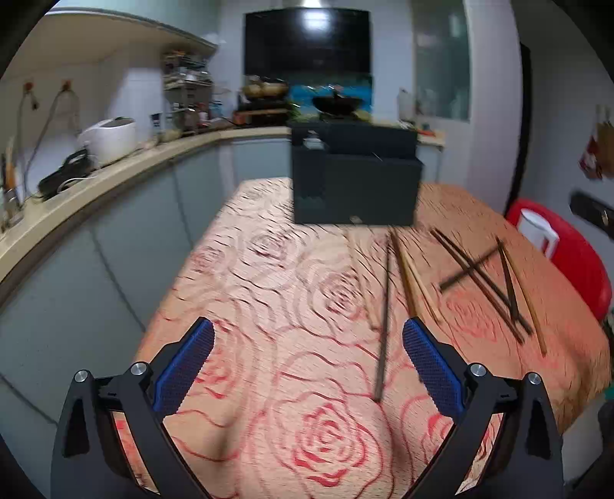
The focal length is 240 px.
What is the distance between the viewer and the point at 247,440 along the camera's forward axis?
12.3 cm

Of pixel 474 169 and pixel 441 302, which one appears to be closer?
pixel 441 302

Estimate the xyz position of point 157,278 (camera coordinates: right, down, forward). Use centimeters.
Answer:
(-50.2, 7.9, 68.1)

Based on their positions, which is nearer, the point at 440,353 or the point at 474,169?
the point at 440,353

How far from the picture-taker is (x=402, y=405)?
142mm

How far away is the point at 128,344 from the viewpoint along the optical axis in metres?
0.51

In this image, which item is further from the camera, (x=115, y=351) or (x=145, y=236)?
(x=145, y=236)

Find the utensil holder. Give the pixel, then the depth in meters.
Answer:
(357, 180), 0.335 meters

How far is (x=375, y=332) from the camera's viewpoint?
0.20 metres

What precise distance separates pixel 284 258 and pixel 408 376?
205mm

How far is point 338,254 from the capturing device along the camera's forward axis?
31.2 cm

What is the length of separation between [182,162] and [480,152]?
49.55 inches

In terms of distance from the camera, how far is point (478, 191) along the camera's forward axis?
86.6cm

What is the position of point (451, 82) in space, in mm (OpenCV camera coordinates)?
(733, -869, 782)

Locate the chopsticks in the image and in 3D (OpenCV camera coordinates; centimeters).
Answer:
[386, 303], at (8.3, 5.1, 23.4)

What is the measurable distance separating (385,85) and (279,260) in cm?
165.7

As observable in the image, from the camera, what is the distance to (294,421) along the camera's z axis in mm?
138

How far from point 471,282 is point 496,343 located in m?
0.10

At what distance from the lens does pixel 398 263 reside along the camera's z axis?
291 millimetres
